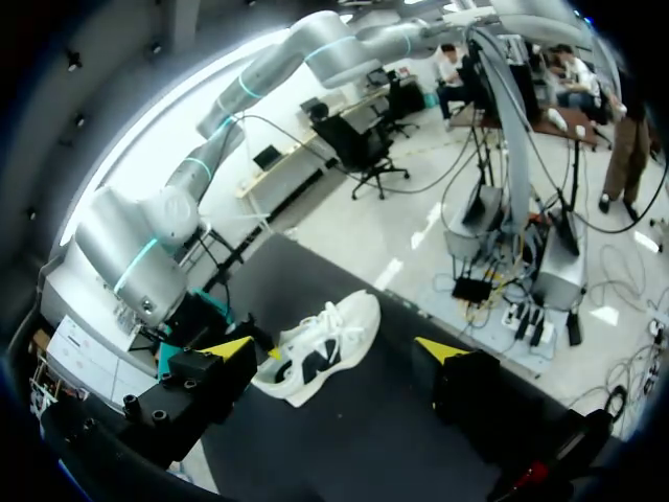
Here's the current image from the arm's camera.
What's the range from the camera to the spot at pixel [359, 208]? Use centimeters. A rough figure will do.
225 cm
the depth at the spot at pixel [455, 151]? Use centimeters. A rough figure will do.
203 cm
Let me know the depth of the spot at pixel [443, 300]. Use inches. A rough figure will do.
40 in
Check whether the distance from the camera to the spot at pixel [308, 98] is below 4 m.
yes
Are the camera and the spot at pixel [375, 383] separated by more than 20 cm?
yes
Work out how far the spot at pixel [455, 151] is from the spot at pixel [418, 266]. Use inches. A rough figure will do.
64 in
